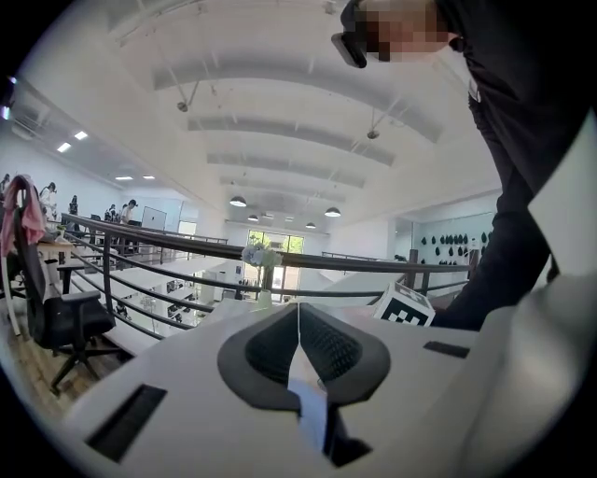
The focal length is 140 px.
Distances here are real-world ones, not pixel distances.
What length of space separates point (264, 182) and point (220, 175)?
186.8 cm

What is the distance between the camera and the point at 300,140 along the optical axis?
322.1 cm

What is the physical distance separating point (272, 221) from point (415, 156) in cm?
628.9

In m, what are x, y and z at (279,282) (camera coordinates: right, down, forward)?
(-1.157, 2.977, 8.747)

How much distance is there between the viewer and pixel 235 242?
7708 millimetres

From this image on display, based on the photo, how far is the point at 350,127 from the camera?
2620mm

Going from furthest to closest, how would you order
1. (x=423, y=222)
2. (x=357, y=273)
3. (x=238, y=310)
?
(x=423, y=222) → (x=357, y=273) → (x=238, y=310)

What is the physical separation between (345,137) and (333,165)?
1.27 metres

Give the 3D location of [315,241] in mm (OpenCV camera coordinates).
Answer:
(1102, 319, 8426)

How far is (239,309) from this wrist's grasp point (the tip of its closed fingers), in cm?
58.9

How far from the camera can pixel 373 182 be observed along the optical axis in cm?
439.0

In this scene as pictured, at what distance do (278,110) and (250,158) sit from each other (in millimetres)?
2184

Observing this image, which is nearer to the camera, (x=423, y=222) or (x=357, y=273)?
(x=357, y=273)

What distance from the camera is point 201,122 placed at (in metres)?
2.56

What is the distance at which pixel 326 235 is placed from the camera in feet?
26.79

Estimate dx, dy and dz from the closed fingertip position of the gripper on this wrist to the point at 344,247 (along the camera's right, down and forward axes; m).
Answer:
(2.174, 0.494, 6.206)

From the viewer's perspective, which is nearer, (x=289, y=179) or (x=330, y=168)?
(x=330, y=168)

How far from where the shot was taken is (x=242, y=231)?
7626 millimetres

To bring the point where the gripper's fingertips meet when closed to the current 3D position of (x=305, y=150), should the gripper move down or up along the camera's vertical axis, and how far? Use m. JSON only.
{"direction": "up", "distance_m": 2.493}

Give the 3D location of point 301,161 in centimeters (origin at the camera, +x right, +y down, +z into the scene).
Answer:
(13.9, -241.4, 422.3)

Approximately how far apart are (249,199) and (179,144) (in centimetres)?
438.0

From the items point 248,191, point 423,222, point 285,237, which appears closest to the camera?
point 423,222

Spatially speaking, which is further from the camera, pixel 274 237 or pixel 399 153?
pixel 274 237

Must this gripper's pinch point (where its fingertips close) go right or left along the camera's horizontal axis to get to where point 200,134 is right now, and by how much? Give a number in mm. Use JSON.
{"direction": "left", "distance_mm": 2712}

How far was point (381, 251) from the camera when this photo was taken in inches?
161.94

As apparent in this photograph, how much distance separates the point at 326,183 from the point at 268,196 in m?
3.01

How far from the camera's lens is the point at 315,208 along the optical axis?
7.29m
